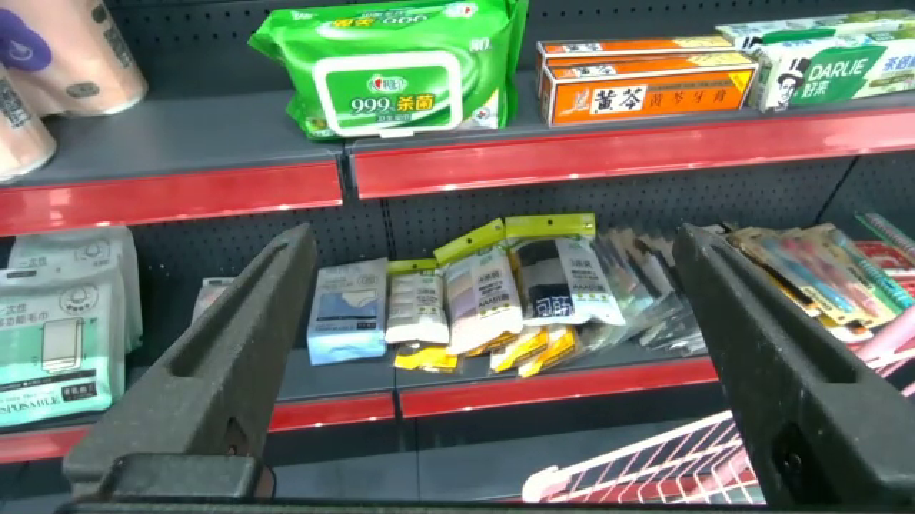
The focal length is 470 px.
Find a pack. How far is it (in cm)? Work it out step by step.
Position in the image: (62, 311)
Edge pixels: (62, 276), (62, 416)
Size in pixels = 416 - 276 = 140 px
Real size: about 21.3 cm
Depth = focal length * real size / size in pixels = 470 * 21.3 / 140 = 71.5 cm
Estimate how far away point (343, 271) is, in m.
0.824
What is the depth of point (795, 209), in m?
0.975
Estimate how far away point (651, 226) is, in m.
0.942
